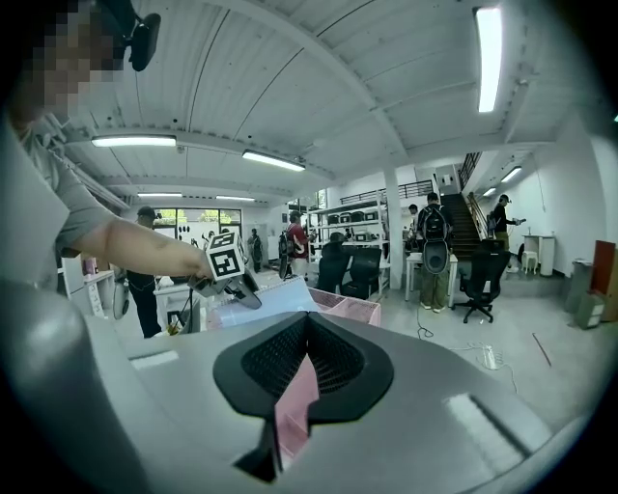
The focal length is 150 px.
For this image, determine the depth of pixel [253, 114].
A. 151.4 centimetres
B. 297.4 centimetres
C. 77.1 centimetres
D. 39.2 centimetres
A. 151.4 centimetres
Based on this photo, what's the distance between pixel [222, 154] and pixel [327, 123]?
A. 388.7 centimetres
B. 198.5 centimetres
B. 198.5 centimetres
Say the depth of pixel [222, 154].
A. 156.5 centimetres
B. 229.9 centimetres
B. 229.9 centimetres
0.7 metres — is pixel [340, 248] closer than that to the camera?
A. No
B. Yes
A. No
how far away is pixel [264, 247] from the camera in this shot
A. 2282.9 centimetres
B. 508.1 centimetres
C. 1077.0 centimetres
B. 508.1 centimetres
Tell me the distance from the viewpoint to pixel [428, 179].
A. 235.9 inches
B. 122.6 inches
A. 235.9 inches
